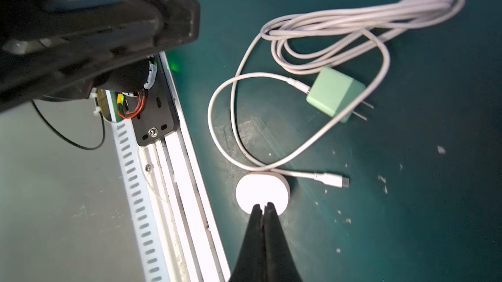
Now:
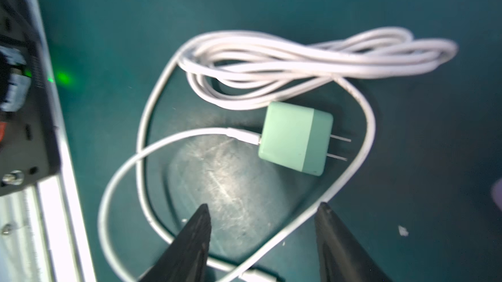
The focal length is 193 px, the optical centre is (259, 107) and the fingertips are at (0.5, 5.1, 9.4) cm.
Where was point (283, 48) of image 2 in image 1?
[336, 13]
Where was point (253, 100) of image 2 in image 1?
[310, 65]
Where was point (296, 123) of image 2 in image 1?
[337, 82]
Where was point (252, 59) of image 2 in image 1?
[313, 24]
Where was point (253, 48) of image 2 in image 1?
[315, 19]
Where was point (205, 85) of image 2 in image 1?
[278, 53]
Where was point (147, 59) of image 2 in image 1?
[235, 44]
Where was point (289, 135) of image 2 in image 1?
[330, 90]
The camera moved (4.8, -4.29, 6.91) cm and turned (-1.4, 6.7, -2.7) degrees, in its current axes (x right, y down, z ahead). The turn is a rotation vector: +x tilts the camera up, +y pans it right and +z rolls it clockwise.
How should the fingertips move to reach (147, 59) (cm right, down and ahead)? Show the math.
Same point in image 1: (235, 44)
Lens distortion: small
Without the rotation = (235, 44) rotated by (1.4, -6.7, 2.7) degrees = (215, 36)
Shift in x = 215 - 147 = 68 px
Pixels from centre = 215 - 259 = -44 px
Depth = (focal length * move right - pixels from centre * move ahead) / shift = (193 * 4.8 - (-44) * 6.91) / 68 = (926.4 - (-304.04)) / 68 = 1230.44 / 68 = 18.1 cm
Right of the camera ≈ -10.5 cm
Down from the camera ≈ -4.2 cm
Offset = (right, down, depth) - fingertips = (-10.5, -4.2, 18.1) - (0.5, 5.1, 9.4) = (-11.0, -9.3, 8.7) cm
Between the fingers? no
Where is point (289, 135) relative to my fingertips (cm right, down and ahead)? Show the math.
Same point in image 1: (330, 90)
Lens distortion: small, but non-square pixels can throw off triangulation
Estimated depth ≈ 13.2 cm
Right of the camera = (x - centre x) * depth / focal length = (289 - 259) * 13.2 / 193 = 2.1 cm
Down from the camera = (y - centre y) * depth / focal length = (135 - 107) * 13.2 / 193 = 1.9 cm
Offset = (right, down, depth) - fingertips = (2.1, 1.9, 13.2) - (0.5, 5.1, 9.4) = (1.6, -3.2, 3.8) cm
Between the fingers? no
